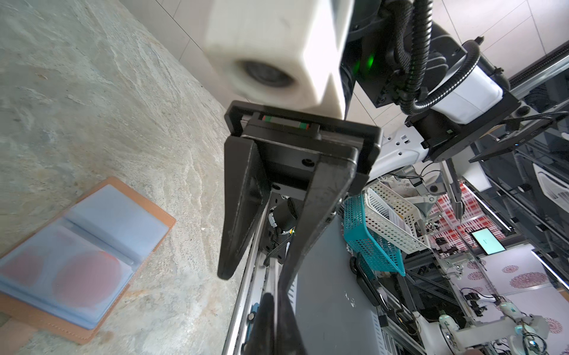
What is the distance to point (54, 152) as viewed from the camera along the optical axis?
243mm

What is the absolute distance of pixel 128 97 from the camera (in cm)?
36.6

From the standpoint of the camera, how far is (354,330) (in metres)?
0.498

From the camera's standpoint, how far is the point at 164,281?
258 millimetres

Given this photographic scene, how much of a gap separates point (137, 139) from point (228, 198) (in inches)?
12.07

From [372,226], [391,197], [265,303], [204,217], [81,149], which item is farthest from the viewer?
[391,197]

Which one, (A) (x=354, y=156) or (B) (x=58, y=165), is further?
(B) (x=58, y=165)

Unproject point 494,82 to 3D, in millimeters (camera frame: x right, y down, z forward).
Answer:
(266, -119, 242)

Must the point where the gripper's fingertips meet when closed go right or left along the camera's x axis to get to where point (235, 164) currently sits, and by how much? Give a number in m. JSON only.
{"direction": "left", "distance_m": 0.025}

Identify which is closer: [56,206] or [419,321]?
[56,206]

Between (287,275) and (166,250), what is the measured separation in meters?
0.237

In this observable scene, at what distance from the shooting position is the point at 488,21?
0.503 m

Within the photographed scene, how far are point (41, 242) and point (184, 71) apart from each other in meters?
0.492

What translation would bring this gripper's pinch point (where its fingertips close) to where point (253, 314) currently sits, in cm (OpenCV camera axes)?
(-3.5, 14.0, 22.2)

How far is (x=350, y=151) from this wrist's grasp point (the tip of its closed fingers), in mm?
81

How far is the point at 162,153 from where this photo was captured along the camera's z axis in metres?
0.357

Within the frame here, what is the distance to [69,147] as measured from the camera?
0.257 meters

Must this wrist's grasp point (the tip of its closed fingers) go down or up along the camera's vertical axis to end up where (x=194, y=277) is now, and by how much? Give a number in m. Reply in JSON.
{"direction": "down", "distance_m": 0.073}

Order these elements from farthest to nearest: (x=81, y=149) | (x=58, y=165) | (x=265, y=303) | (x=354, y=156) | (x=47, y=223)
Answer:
(x=81, y=149) → (x=58, y=165) → (x=47, y=223) → (x=354, y=156) → (x=265, y=303)

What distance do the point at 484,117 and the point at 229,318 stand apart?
0.449 metres

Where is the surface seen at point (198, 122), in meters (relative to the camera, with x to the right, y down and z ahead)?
(-0.186, -0.144, 0.477)

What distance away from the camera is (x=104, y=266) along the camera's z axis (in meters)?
0.222

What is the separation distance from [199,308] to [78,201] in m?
0.195

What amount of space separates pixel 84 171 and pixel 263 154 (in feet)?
0.874

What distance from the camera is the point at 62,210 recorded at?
22.1 cm

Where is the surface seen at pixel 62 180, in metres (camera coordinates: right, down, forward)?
(-0.251, -0.007, 0.234)
